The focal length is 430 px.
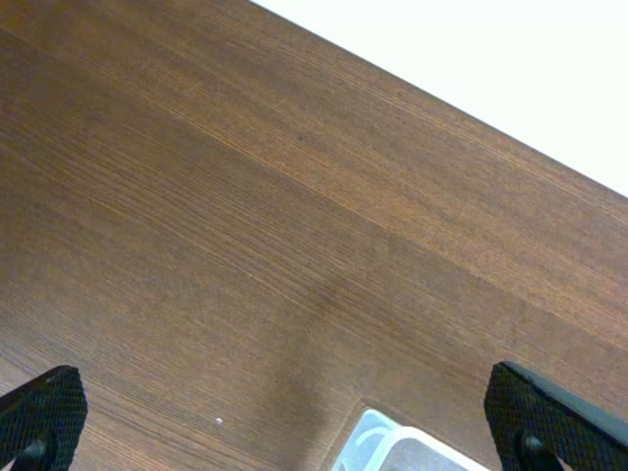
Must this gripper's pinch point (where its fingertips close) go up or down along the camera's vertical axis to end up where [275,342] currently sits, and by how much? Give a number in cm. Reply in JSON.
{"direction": "down", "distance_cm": 6.4}

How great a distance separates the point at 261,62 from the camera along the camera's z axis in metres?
0.43

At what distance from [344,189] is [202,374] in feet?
0.72

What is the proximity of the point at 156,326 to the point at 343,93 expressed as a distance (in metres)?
0.29

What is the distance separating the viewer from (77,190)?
15.22 inches

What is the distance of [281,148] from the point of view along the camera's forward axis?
0.42 m

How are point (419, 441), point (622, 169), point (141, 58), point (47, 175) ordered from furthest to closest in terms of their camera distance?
point (622, 169) > point (141, 58) > point (47, 175) > point (419, 441)

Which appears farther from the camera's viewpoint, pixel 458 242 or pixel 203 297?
pixel 458 242

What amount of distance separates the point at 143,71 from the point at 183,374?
0.30m

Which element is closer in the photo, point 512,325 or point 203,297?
point 203,297

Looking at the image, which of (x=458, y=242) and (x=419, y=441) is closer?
(x=419, y=441)

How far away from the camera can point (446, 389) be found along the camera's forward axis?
407mm

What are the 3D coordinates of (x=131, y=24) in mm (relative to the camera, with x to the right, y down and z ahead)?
(-185, -214, 418)

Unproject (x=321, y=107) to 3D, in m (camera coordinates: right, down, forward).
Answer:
(0.007, -0.129, 0.432)

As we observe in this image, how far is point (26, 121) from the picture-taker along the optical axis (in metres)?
0.39

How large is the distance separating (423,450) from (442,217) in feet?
0.72

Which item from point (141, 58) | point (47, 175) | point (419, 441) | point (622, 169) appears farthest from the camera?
point (622, 169)

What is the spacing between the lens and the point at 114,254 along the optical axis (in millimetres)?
383

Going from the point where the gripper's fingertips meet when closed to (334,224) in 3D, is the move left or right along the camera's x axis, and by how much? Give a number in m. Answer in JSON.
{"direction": "right", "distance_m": 0.025}

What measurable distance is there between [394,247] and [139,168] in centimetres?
25.8

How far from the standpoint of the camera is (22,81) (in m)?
0.40

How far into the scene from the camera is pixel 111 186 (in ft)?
1.28

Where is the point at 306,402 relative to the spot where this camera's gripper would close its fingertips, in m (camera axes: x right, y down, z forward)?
(-0.001, 0.118, 0.292)

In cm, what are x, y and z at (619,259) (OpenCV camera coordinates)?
(31.3, 2.5, 45.2)

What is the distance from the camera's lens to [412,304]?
415mm

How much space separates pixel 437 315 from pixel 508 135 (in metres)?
0.20

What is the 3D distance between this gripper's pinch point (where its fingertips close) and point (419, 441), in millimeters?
244
